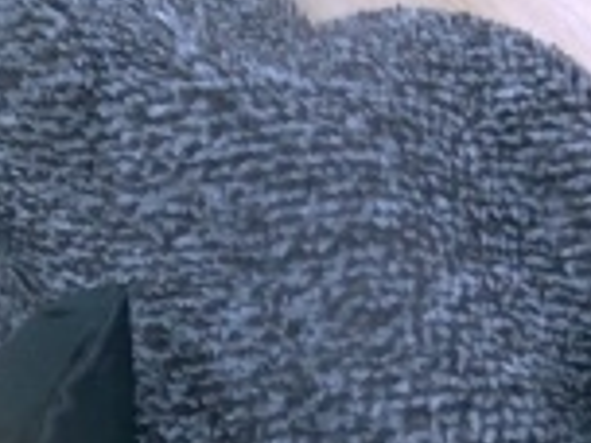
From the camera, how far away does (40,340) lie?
0.081m

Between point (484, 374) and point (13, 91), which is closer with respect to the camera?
point (484, 374)

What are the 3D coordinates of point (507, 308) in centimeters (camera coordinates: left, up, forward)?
(-2.4, -1.0, 9.6)

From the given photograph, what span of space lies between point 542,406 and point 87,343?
0.048 metres

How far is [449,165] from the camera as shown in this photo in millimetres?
107

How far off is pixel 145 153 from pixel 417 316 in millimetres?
42

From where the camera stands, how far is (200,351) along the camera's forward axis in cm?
9.6

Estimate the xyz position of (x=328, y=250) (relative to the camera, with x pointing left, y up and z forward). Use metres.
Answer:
(-0.004, -0.004, 0.100)

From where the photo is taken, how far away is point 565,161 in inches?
4.07

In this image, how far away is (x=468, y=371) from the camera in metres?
0.091

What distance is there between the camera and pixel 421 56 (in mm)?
117

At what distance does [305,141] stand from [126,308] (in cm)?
3.2

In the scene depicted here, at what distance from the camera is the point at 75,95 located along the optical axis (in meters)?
0.117

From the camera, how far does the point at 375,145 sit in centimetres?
10.7

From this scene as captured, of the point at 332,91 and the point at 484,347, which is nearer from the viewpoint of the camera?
the point at 484,347

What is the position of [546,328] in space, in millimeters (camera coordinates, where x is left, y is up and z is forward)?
(-29, -12, 96)

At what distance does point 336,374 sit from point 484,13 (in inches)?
3.92

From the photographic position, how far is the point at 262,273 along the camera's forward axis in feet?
0.328

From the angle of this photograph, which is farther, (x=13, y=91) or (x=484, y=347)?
(x=13, y=91)

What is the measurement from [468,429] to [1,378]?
47 millimetres

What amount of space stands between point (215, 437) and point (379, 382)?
19 millimetres
